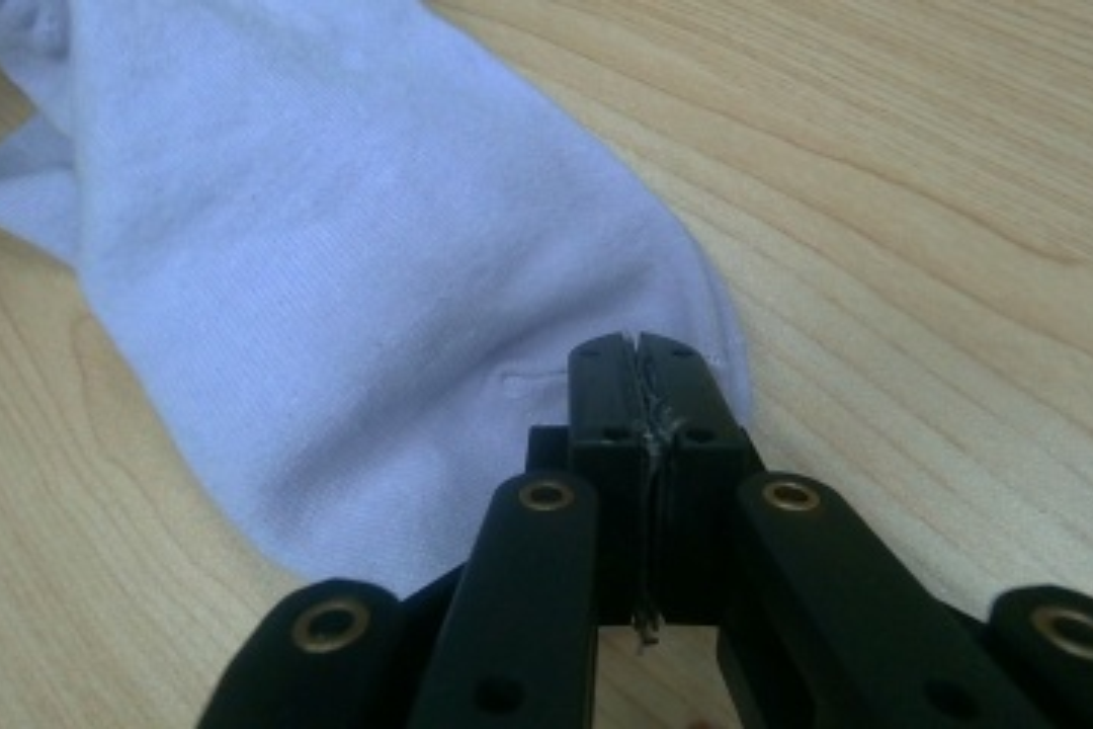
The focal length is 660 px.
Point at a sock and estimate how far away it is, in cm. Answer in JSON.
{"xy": [353, 235], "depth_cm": 10.8}
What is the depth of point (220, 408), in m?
0.10
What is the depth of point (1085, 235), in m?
0.12
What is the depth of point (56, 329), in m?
0.14
